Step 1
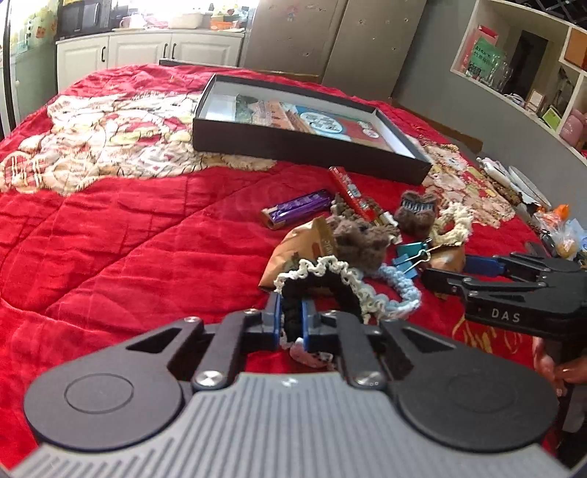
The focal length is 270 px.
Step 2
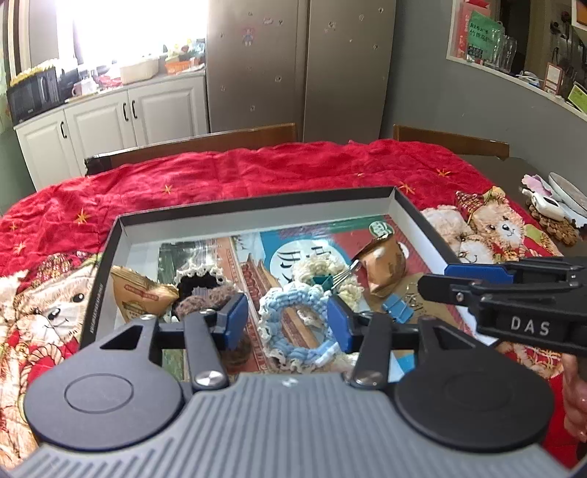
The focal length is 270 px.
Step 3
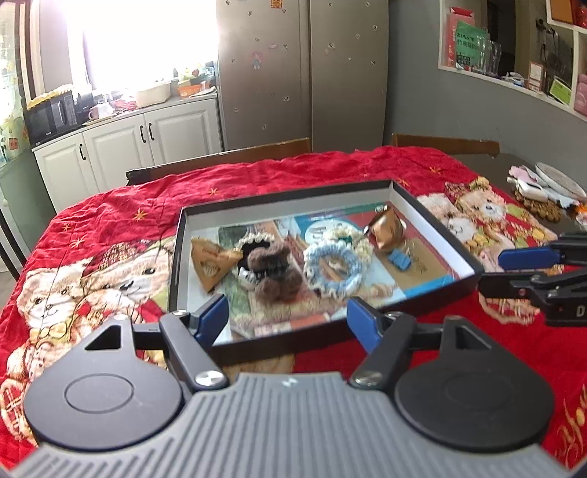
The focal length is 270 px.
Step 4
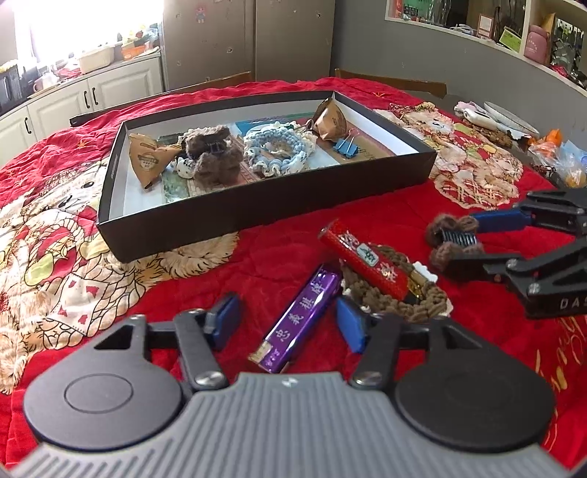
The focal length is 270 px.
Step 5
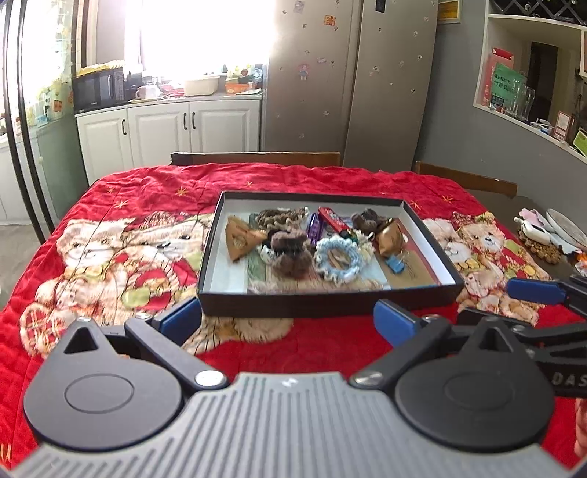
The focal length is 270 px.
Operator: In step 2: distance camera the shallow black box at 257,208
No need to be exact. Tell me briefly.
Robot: Close to 28 centimeters.
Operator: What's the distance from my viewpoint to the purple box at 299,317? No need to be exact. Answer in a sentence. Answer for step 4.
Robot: The depth is 15 centimeters.
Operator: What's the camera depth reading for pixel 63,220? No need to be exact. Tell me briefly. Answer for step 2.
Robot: Roughly 29 centimeters.
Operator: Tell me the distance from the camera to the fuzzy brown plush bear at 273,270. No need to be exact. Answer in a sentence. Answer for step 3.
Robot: I'd say 26 centimeters.
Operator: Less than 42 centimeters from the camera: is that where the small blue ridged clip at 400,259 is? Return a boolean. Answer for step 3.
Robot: true
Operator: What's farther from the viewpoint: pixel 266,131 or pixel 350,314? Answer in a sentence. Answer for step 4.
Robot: That's pixel 266,131.
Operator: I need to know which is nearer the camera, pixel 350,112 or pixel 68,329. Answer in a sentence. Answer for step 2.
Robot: Pixel 68,329 is nearer the lens.
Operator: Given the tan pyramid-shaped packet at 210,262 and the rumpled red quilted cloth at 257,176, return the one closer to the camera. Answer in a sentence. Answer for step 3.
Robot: The tan pyramid-shaped packet is the nearer one.
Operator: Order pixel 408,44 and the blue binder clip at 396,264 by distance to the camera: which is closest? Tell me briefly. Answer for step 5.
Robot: Going with the blue binder clip at 396,264.
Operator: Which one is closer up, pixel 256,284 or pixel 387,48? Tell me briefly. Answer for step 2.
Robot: Looks like pixel 256,284.
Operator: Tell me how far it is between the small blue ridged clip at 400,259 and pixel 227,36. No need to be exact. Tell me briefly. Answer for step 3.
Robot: Just about 120 centimeters.
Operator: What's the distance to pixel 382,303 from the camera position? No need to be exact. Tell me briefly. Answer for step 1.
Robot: About 17 centimeters from the camera.
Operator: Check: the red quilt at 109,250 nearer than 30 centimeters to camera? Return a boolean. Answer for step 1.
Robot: true
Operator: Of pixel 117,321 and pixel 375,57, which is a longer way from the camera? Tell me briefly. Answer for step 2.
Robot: pixel 375,57
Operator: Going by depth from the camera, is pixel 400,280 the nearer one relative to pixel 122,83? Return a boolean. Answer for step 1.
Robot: true
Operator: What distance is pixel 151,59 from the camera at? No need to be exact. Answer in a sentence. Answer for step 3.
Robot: I'd estimate 149 centimeters.
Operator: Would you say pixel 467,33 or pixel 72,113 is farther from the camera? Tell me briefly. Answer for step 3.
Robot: Pixel 72,113, by depth.
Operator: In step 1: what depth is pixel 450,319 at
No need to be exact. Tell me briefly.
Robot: Close to 19 centimeters.
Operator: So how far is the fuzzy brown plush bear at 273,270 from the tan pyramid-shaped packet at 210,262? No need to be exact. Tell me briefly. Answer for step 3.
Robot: Close to 7 centimeters.
